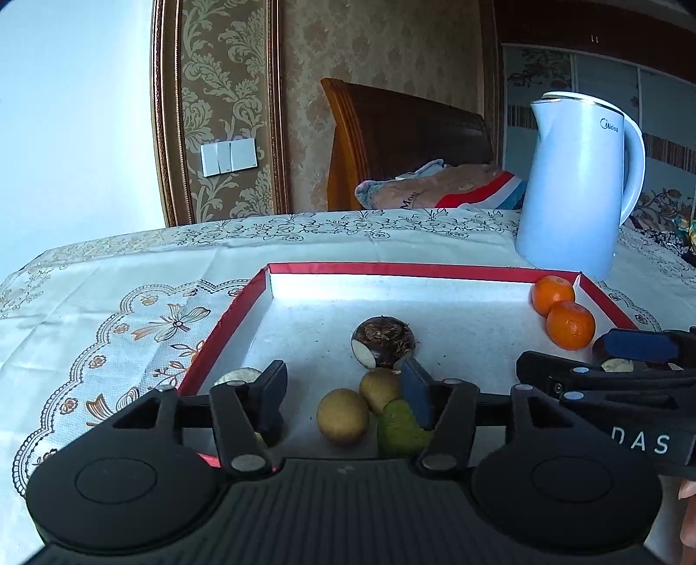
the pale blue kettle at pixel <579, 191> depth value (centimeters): 30
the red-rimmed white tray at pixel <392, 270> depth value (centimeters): 29
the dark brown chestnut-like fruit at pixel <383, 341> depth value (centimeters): 21
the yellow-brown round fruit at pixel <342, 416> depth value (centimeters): 16
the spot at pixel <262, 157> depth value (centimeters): 91
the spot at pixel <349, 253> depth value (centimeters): 40
